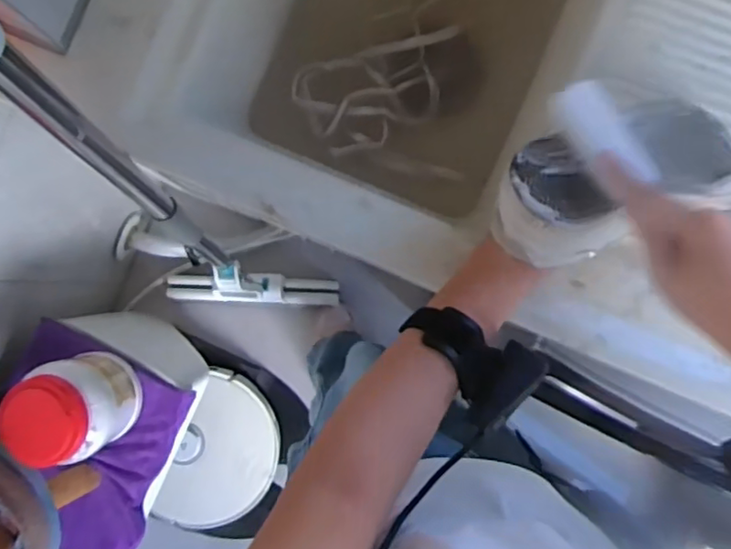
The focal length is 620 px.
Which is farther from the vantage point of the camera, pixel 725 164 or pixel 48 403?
pixel 48 403

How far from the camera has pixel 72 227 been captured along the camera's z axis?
3.880 feet

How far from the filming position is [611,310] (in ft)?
1.83

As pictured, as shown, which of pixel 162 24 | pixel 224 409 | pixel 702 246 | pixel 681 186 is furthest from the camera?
pixel 224 409

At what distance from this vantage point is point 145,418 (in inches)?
38.97

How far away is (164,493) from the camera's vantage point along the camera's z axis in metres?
1.31

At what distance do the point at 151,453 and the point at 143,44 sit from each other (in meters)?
0.70

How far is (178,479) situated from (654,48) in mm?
1195

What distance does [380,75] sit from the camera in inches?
28.21

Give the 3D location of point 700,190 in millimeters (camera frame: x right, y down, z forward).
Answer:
(251, -63, 489)

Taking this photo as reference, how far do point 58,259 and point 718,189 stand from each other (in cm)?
107.6

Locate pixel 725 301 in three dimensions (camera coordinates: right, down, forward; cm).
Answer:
(20.6, 1.6, 37.4)

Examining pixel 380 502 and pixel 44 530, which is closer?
pixel 380 502

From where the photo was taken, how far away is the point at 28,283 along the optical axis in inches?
41.82

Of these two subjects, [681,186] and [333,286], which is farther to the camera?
[333,286]

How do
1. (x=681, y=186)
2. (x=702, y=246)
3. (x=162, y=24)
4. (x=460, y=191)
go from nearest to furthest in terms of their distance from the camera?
(x=702, y=246)
(x=681, y=186)
(x=162, y=24)
(x=460, y=191)

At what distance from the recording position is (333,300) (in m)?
1.40

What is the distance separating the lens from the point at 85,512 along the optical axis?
1.01m

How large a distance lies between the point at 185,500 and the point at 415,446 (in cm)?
107.7

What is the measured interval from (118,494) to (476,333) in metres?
0.79

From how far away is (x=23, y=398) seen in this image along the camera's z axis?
78.5 cm

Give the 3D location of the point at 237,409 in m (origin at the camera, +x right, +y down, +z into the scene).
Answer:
(-0.289, 0.303, 1.384)

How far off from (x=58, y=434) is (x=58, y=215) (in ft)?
1.69
